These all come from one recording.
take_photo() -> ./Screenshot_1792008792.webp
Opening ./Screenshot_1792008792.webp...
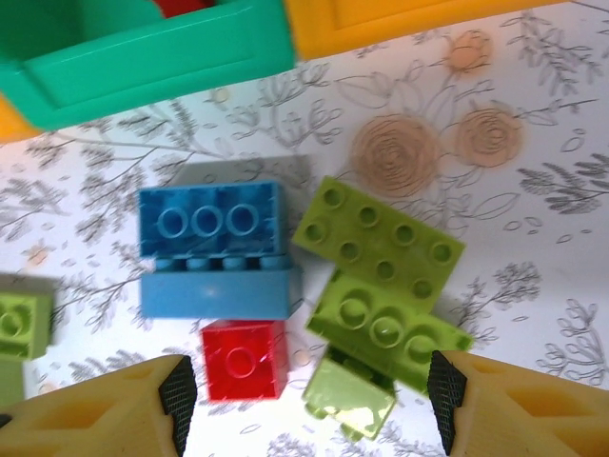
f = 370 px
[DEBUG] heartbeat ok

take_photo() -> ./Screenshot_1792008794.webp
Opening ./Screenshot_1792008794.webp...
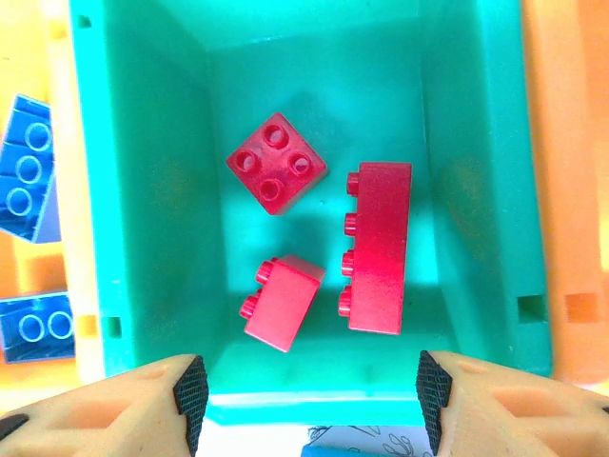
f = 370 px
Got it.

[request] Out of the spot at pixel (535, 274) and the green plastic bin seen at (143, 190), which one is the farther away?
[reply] the green plastic bin seen at (143, 190)
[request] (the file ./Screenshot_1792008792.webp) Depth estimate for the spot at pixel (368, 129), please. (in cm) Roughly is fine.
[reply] 17cm
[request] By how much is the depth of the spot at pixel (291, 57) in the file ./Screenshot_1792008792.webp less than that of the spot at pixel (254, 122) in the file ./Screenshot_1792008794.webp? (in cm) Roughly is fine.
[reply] 3cm
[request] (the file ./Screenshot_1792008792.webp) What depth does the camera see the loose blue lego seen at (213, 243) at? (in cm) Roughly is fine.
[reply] 16cm
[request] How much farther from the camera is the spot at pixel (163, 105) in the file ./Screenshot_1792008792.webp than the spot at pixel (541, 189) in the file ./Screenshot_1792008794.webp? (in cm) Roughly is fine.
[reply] 10cm
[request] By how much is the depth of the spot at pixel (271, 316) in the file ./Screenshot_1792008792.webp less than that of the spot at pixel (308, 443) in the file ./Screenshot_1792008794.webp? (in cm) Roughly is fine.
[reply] 4cm
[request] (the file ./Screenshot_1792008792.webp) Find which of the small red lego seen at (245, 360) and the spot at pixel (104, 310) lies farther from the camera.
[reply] the spot at pixel (104, 310)
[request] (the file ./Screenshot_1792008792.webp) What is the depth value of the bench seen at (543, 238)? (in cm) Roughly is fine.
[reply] 16cm
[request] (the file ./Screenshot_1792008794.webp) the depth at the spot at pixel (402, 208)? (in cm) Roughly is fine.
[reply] 14cm
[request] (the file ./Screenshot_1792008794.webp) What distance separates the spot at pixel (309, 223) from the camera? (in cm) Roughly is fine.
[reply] 17cm
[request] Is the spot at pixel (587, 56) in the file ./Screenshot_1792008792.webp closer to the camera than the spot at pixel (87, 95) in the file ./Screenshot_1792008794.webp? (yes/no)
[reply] no
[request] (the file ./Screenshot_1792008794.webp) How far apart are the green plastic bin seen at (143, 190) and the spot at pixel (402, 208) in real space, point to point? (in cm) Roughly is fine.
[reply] 9cm
